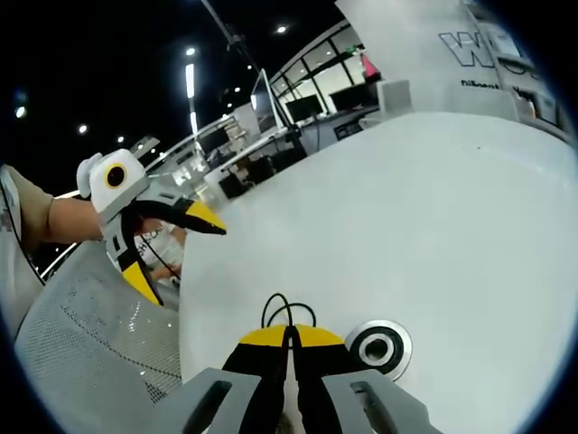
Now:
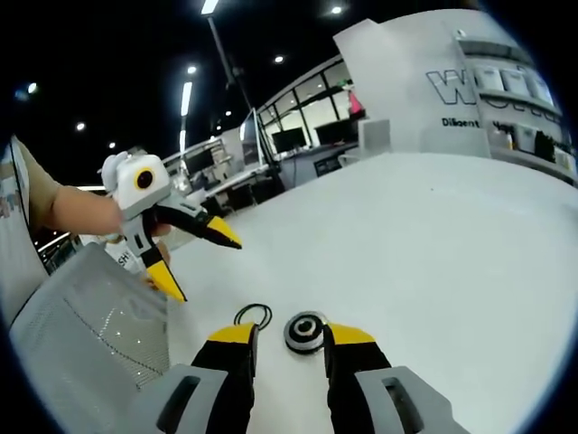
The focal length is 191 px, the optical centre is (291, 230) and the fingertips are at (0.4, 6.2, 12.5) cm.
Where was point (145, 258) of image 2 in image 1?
[122, 260]
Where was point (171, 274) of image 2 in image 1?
[146, 276]
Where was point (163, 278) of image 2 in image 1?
[136, 281]
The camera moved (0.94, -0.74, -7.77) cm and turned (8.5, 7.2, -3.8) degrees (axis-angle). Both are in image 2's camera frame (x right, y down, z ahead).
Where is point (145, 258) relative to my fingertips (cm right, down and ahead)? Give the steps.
Match in image 1: (122, 260)
Lens distortion: too large to triangulate
Estimated depth ≈ 15.4 cm
Right of the camera ≈ -14.9 cm
Down from the camera ≈ 2.9 cm
From the fingertips = (right, down, depth) - fingertips = (-14.9, 2.9, 15.4) - (0.4, 6.2, 12.5) = (-15.3, -3.3, 2.9) cm
Is that point where the fingertips would close? no
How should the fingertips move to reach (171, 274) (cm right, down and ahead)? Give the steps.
Match in image 1: (146, 276)
Lens distortion: too large to triangulate
Estimated depth ≈ 15.4 cm
Right of the camera ≈ -11.5 cm
Down from the camera ≈ 4.2 cm
From the fingertips = (right, down, depth) - fingertips = (-11.5, 4.2, 15.4) - (0.4, 6.2, 12.5) = (-11.9, -2.0, 2.9) cm
Is that point where the fingertips would close? no
